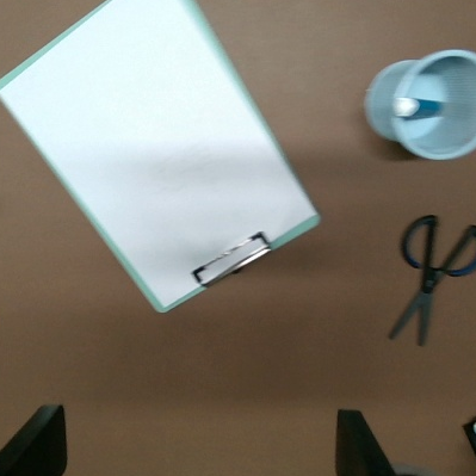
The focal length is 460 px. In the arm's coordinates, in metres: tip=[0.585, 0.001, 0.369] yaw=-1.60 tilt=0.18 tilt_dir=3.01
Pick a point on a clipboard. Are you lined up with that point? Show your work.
Clipboard: at (133, 104)
Going straight down, the gripper lands at: (227, 210)
Error right in the picture ~ -0.098 m
Error up in the picture ~ 0.115 m
Picture right, in the arm's axes = (cos(yaw), sin(yaw)) = (cos(-1.60), sin(-1.60)) = (-0.029, -1.000)
Picture up, in the arm's axes = (-sin(yaw), cos(yaw)) = (1.000, -0.029)
Move = error right * picture right + error up * picture up = -0.098 * (-0.029, -1.000) + 0.115 * (1.000, -0.029) = (0.118, 0.095) m
Target = tip + move = (0.585, 0.001) + (0.118, 0.095) = (0.703, 0.096) m
Length of the move = sqrt(0.118**2 + 0.095**2) = 0.151 m
Lined up (within 0.02 m)? 0.151 >= 0.02, so no
